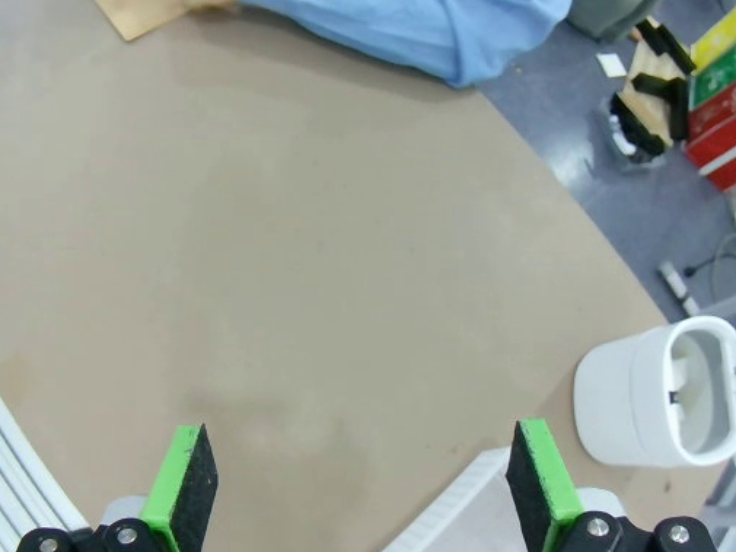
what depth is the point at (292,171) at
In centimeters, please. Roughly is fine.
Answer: Estimated at 50 cm.
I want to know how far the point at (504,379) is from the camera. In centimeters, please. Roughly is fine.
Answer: The point at (504,379) sits about 49 cm away.
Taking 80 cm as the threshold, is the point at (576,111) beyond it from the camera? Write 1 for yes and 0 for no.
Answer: 1
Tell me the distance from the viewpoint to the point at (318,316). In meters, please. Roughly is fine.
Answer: Around 0.47 m.
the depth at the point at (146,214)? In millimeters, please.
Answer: Roughly 458 mm.
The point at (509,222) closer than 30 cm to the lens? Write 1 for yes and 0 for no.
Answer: 0
